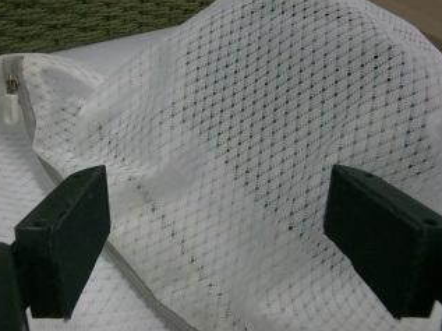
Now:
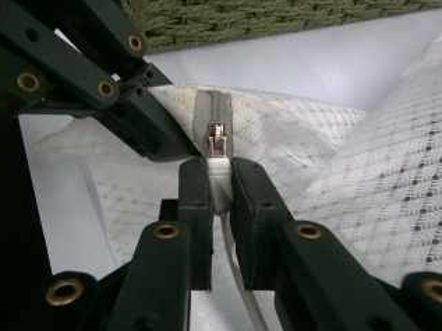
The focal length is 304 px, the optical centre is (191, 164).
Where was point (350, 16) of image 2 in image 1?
[145, 25]
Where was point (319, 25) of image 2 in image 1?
[122, 34]
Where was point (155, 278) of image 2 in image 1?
on the gripper
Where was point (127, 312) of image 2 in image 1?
on the gripper
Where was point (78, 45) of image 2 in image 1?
out of view
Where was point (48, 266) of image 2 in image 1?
out of view
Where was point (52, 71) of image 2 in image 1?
moved
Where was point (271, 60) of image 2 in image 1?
[83, 60]
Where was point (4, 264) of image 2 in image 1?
out of view
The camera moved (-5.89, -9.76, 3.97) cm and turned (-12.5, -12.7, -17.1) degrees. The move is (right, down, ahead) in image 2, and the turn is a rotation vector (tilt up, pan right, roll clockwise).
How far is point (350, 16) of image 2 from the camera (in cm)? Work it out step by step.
Same point in image 1: (145, 25)
Lens distortion: small
Without the rotation = (145, 25) rotated by (12.5, 12.7, 17.1) degrees = (271, -64)
Disparity in y = -64 - 16 = -80 px
Pixels from centre = -64 - 164 = -228 px
Depth = (focal length * move down - pixels from centre * move ahead) / disparity = (304 * (-9.76) - (-228) * 3.97) / (-80) = (-2967.04 - (-905.16)) / (-80) = -2061.88 / (-80) = 25.8 cm
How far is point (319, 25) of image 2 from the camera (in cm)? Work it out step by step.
Same point in image 1: (122, 34)
Lens distortion: small
Without the rotation = (122, 34) rotated by (12.5, 12.7, 17.1) degrees = (242, -58)
Disparity in y = -58 - 25 = -83 px
Pixels from centre = -58 - 164 = -222 px
Depth = (focal length * move down - pixels from centre * move ahead) / disparity = (304 * (-9.76) - (-222) * 3.97) / (-83) = (-2967.04 - (-881.34)) / (-83) = -2085.7 / (-83) = 25.1 cm
